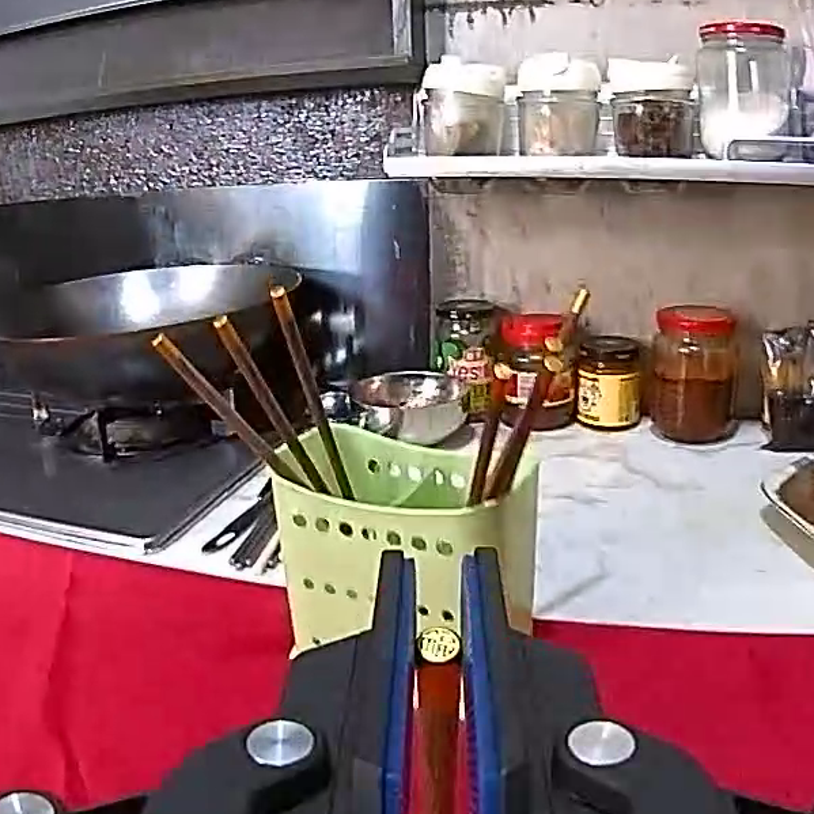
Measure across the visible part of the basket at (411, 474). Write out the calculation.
Physical span ≈ 14.2 cm
Edges: (279, 541), (535, 517)
Span in the image = √((535 − 279)² + (541 − 517)²) = 257 px
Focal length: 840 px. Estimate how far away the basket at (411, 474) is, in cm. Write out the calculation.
Distance from the camera = focal length × physical span ÷ span in the image = 840 × 14.2 ÷ 257 = 46.4 cm
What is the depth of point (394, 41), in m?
0.84
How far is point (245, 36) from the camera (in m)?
0.89
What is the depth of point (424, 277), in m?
0.95
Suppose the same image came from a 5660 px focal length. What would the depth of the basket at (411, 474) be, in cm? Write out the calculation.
Distance from the camera = focal length × physical span ÷ span in the image = 5660 × 14.2 ÷ 257 = 312.7 cm
